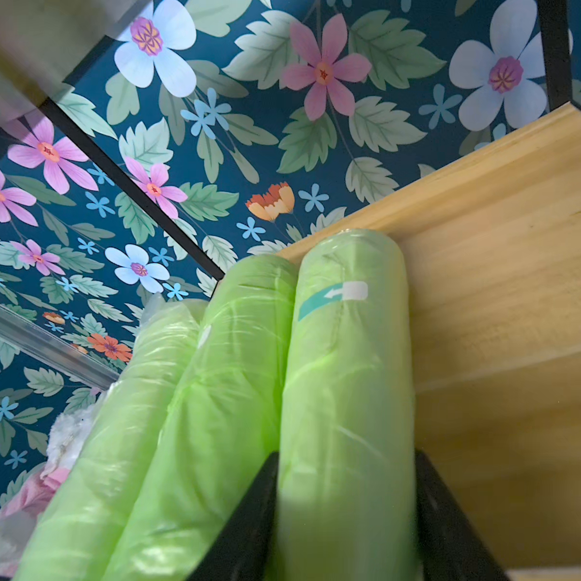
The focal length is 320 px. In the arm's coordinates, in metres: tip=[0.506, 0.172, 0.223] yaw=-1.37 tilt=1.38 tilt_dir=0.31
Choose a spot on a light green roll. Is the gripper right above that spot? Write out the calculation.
Light green roll: at (82, 523)
Where the gripper would land: (340, 468)
Error right in the image ≈ -0.101 m
Error up in the image ≈ -0.002 m
Image right, in the arm's axes = (cos(yaw), sin(yaw)) = (cos(-1.37), sin(-1.37)) = (0.199, -0.980)
Image up, in the arm's axes = (-sin(yaw), cos(yaw)) = (0.980, 0.199)
Move = error right × image right + error up × image up = -0.101 × (0.199, -0.980) + (-0.002) × (0.980, 0.199) = (-0.022, 0.099) m
Target = tip + move = (0.506, 0.172) + (-0.022, 0.099) = (0.484, 0.271) m
Distance to move = √((-0.022)² + 0.099²) = 0.101 m
Lined up (within 0.02 m)? 0.101 ≥ 0.02, so no
